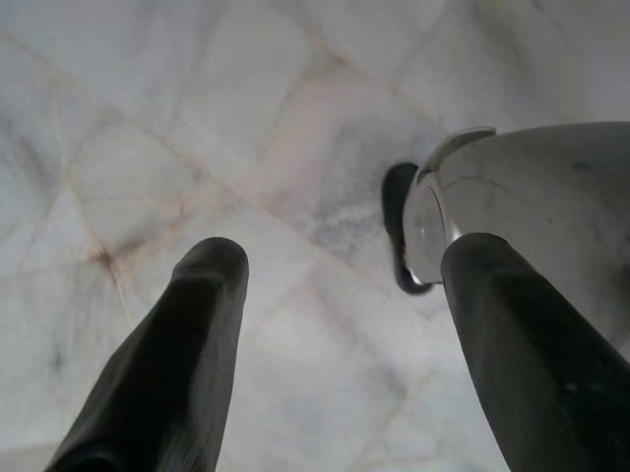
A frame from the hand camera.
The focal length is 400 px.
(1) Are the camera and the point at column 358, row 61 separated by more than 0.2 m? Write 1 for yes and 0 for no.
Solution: 1
